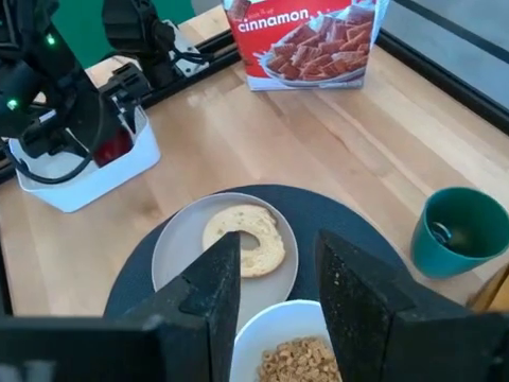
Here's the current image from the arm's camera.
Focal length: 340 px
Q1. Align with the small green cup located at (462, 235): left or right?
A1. right

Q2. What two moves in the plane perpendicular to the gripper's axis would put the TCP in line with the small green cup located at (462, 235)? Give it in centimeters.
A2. right 24.1 cm and down 12.9 cm

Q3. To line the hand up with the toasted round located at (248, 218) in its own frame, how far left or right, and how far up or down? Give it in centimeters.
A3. left 0.3 cm and down 14.2 cm

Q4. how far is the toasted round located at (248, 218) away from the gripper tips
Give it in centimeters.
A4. around 35.6 cm

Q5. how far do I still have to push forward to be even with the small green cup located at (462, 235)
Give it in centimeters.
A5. around 25.2 cm

